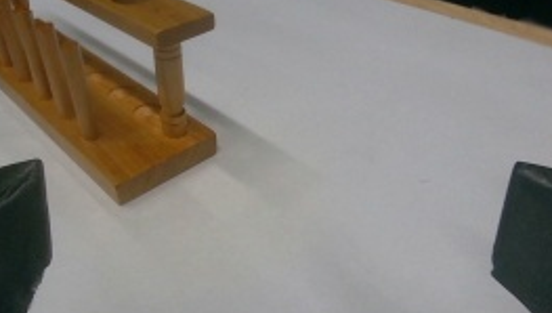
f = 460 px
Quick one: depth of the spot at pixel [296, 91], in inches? 13 inches
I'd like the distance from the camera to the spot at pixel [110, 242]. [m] 0.21 metres
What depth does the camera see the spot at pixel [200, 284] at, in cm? 20 centimetres
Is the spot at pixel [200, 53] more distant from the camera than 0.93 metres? Nope
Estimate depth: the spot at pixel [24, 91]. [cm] 28 centimetres
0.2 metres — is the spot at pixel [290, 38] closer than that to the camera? Nope
